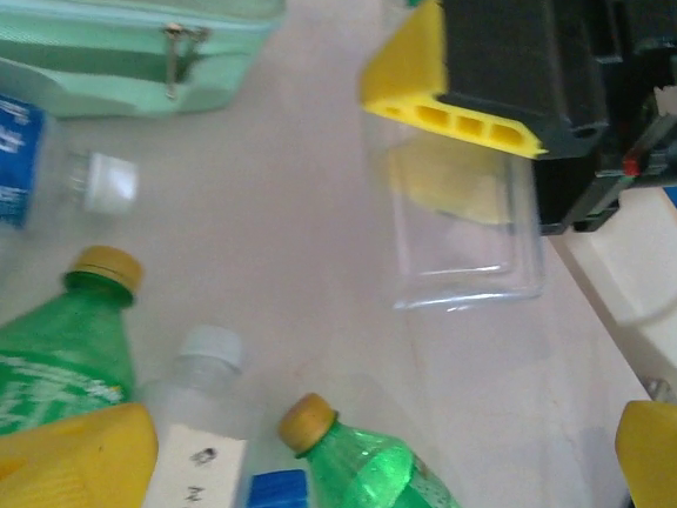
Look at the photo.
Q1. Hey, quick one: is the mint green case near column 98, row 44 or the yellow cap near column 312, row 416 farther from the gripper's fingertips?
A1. The mint green case.

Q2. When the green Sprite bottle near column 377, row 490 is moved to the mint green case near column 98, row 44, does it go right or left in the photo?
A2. Left.

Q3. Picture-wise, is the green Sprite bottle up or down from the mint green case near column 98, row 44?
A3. Down.

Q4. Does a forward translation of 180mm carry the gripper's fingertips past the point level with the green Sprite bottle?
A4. Yep.

